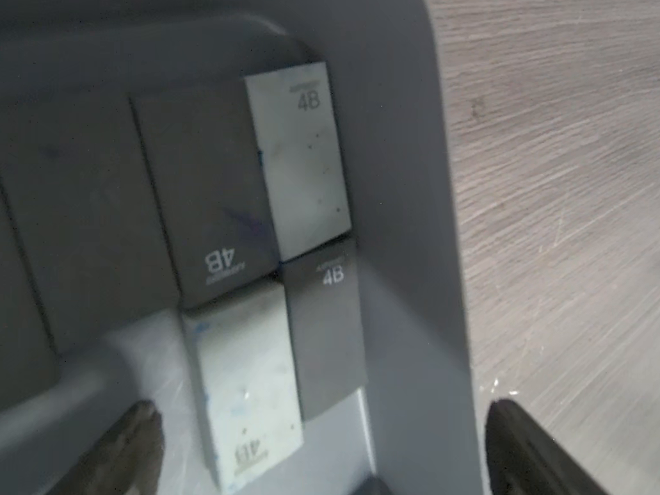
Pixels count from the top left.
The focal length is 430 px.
Question: Quick check: how far is the pale eraser near [249, 400] from pixel [272, 324]?
Answer: 1.8 centimeters

Question: What's the distance from my viewpoint to pixel [272, 324]?
Answer: 10.8 centimeters

Question: Not the pixel distance, the real one: how far is pixel [14, 57] from pixel [527, 482]?
Answer: 11.7 centimeters

Question: Which one is more distant from the lens: the pale eraser near [249, 400] or pixel [162, 72]?
Answer: The pale eraser near [249, 400]

Question: From this vantage point, how far off is pixel [579, 80]?
Answer: 20.8 centimeters

Question: Check which of pixel [250, 245] and pixel [56, 288] is farther from the camera.
Answer: Pixel [250, 245]

